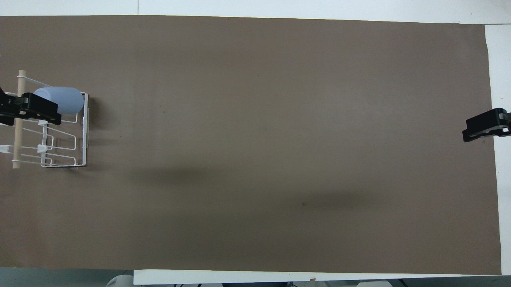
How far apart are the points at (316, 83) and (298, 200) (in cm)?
37.6
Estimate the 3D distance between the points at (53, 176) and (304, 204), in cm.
78.1
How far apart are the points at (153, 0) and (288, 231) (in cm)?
85.6
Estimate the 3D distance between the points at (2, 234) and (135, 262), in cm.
41.0
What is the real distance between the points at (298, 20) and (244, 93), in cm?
29.5
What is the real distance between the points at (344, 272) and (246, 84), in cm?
65.2
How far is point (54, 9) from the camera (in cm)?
89.4
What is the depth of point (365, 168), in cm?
84.7
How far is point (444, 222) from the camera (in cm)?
83.8
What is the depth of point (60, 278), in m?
1.575
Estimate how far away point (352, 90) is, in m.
0.872
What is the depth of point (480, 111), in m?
0.864
